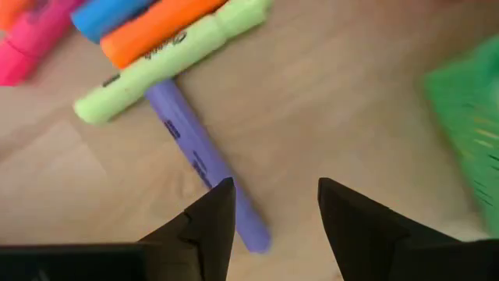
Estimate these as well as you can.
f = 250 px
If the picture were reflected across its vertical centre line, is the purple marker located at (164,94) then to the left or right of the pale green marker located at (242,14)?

right

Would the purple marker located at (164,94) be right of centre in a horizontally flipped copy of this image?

yes

